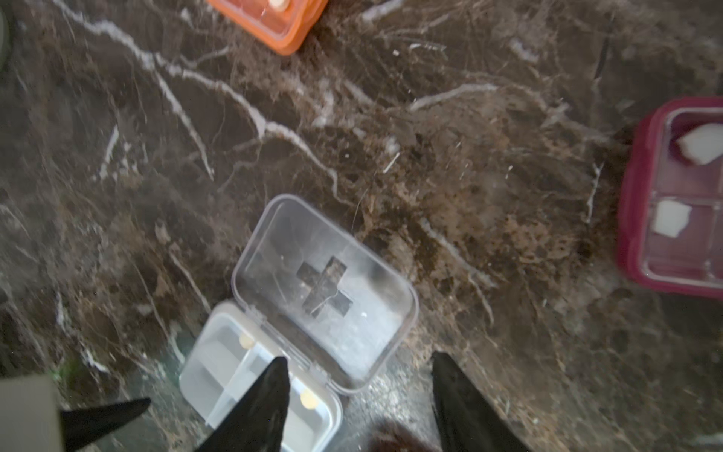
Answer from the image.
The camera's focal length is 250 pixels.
Could you estimate how far the orange pillbox at (279, 21) is from the fingertips of the gripper?
Options: 7.9 cm | 16.0 cm
16.0 cm
